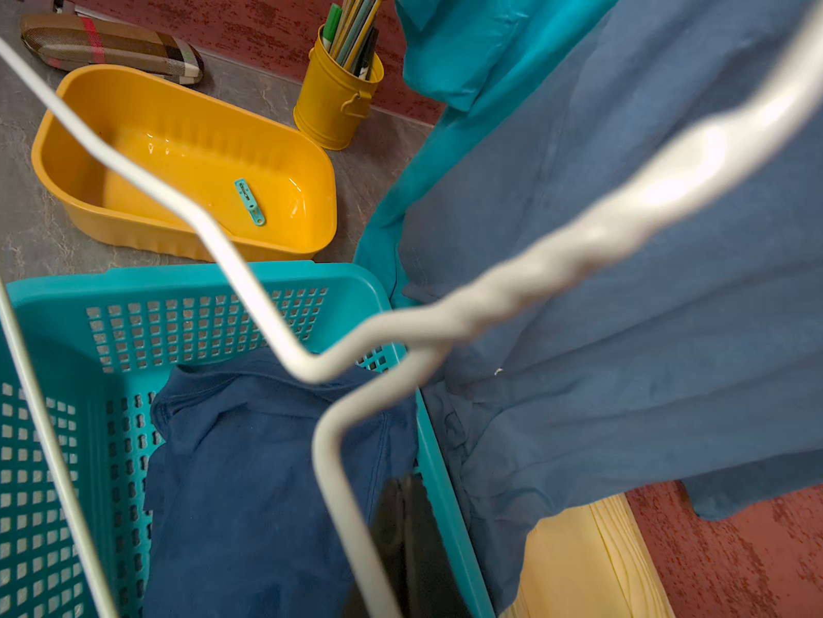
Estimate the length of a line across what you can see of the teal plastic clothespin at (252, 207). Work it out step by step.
Physical span ≈ 5.5 cm
Edge pixels: (239, 180), (261, 225)
Span in the image = √((261 − 239)² + (225 − 180)²) = 50 px
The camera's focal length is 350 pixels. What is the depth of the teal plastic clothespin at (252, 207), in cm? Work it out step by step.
Distance from the camera = focal length × physical span ÷ span in the image = 350 × 5.5 ÷ 50 = 38.5 cm
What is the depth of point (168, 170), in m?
0.376
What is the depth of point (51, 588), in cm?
18.9
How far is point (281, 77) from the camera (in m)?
0.570
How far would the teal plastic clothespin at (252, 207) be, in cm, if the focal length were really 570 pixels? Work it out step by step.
Distance from the camera = focal length × physical span ÷ span in the image = 570 × 5.5 ÷ 50 = 62.7 cm
